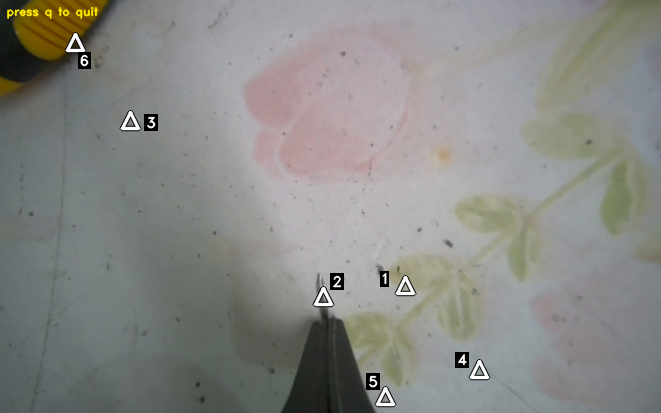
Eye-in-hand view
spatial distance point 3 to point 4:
17.4 centimeters
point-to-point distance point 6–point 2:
14.4 centimeters
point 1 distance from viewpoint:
9.7 centimeters
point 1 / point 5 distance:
4.5 centimeters
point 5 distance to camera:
10.0 centimeters
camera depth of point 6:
9.5 centimeters
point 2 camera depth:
9.9 centimeters
